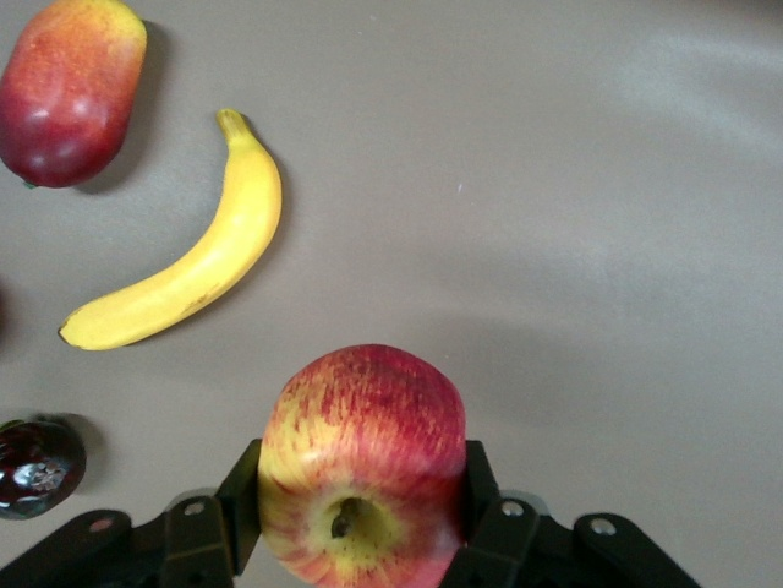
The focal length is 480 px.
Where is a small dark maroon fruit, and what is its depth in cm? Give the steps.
Location: (36, 466)
Endpoints: (42, 418), (42, 513)
Apparent size = 513 - 418 = 95 px
Physical size: about 6.1 cm
Depth = focal length * physical size / apparent size = 480 * 6.1 / 95 = 30.8 cm
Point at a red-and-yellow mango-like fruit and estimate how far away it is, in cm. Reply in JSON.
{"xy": [69, 86], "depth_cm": 26.8}
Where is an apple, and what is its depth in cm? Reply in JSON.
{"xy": [362, 471], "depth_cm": 12.4}
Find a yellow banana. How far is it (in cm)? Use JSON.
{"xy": [184, 265], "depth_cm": 29.9}
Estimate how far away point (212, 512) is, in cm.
11.2
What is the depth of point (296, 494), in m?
0.126
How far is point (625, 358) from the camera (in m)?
0.364
